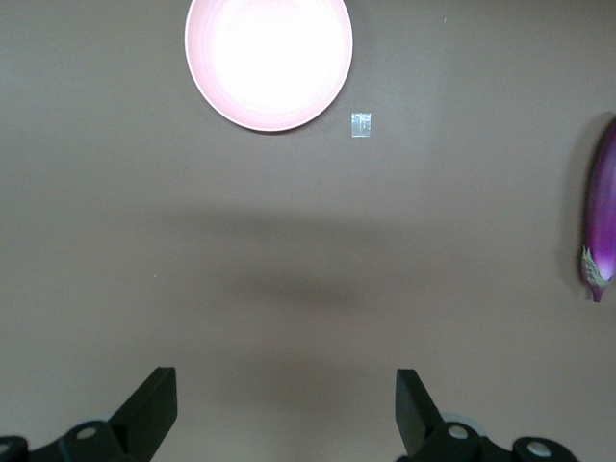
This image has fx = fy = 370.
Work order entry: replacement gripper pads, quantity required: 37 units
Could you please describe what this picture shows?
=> The picture shows a greyish surface with a pale pink plate at the top, a small shiny square near it, a purple eggplant at the right edge, and two black gripper fingers at the bottom.
What's the range from the camera to the pink plate at (269, 59)?
=> 45.7 centimetres
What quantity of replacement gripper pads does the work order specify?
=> 37 units
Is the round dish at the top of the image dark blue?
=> No, it is pale pink.
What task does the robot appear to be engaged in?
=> The gripper is open above the surface, possibly in preparation for a pick-and-place task, although no object is being held.
